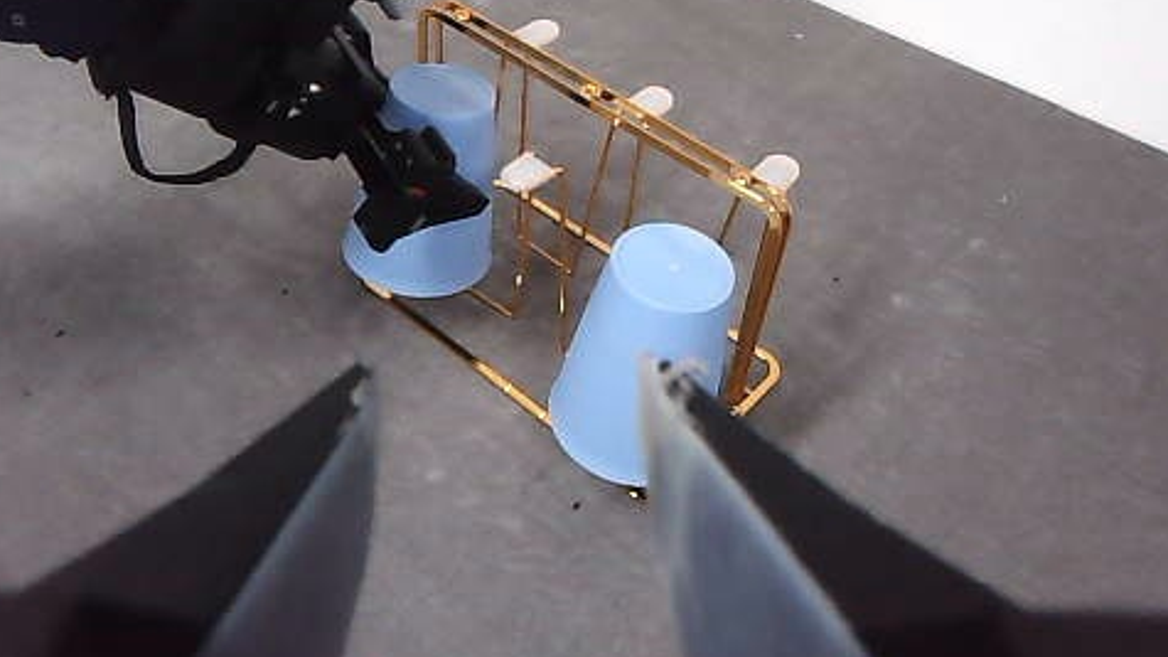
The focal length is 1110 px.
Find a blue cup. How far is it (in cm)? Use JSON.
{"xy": [662, 296], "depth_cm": 47.1}
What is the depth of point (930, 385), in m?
0.632
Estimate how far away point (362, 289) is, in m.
0.650
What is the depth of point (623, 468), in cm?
51.7
